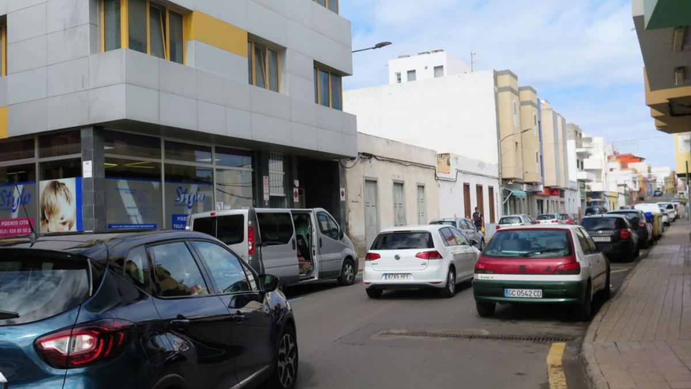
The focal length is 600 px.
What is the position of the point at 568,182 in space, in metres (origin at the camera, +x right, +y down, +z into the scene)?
(25.26, -1.31, 68.31)

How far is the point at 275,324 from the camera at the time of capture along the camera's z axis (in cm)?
541

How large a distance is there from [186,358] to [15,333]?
3.59 feet

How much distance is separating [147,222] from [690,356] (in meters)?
12.5

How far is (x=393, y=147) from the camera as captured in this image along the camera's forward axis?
29.1 meters

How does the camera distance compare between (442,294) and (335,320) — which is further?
(442,294)

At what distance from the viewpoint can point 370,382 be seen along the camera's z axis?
607 cm

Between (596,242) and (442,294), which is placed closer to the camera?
(442,294)

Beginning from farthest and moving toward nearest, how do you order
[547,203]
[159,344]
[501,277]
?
1. [547,203]
2. [501,277]
3. [159,344]

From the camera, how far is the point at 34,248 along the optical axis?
3.68 meters

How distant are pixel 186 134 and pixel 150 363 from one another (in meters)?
13.3

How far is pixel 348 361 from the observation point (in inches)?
275

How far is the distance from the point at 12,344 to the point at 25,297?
13.9 inches

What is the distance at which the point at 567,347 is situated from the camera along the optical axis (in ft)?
24.6

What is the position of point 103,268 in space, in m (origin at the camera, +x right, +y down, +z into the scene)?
(-1.44, 0.44, 3.59)

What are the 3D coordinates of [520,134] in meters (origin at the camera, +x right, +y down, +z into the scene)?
(14.58, -5.00, 50.22)

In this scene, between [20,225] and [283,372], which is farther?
[20,225]

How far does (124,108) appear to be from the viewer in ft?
44.0

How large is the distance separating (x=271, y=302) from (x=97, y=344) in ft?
7.86

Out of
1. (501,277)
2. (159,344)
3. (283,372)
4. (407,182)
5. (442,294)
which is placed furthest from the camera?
(407,182)

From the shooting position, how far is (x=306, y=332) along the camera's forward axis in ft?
29.3

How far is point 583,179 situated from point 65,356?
8305 centimetres

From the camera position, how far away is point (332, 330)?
9031 millimetres
